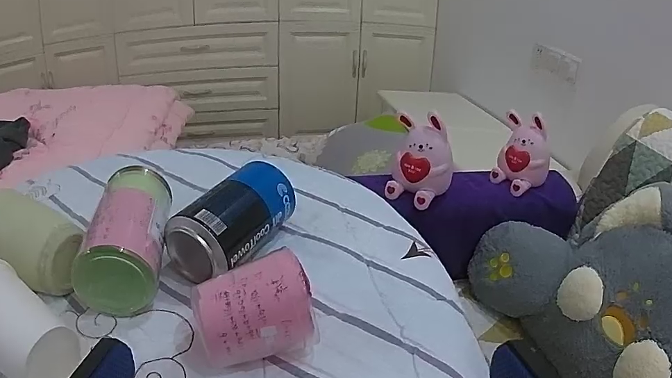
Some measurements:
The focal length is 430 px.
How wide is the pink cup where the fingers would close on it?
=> Probably around 6.8 cm.
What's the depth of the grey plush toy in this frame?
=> About 46.2 cm from the camera.
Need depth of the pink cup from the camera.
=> About 23.6 cm from the camera.
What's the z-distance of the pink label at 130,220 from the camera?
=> Its depth is about 29.5 cm.
